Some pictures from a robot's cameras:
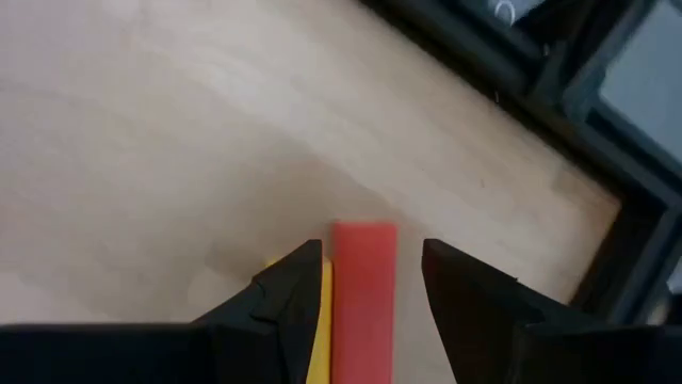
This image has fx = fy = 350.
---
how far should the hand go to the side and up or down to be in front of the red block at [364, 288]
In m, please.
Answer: Shift it 0.002 meters left and 0.029 meters down.
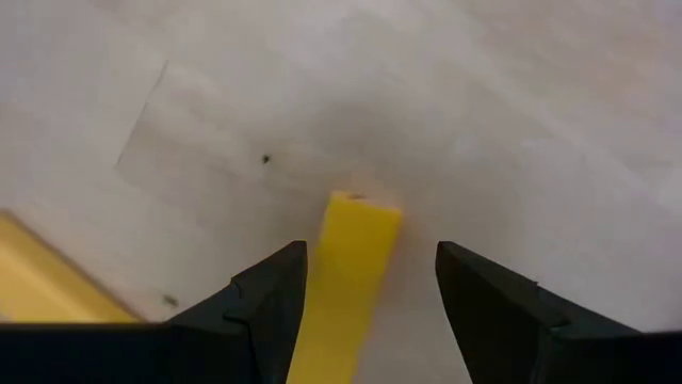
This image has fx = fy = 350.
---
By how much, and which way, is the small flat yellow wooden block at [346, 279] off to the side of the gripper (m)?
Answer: Roughly 0.009 meters left for the small flat yellow wooden block at [346, 279].
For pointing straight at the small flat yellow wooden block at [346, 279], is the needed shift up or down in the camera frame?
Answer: Down, in the image.
